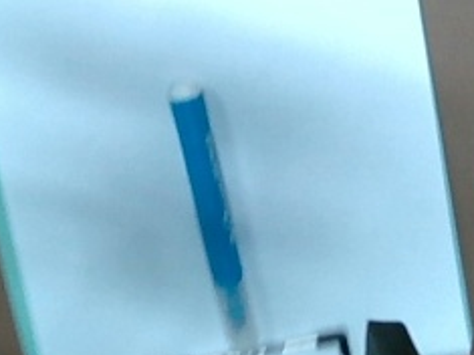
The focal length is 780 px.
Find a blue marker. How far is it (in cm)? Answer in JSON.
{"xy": [188, 105], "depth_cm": 36.5}
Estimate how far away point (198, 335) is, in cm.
38.8
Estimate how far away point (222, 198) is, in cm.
37.4
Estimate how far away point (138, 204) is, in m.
0.379
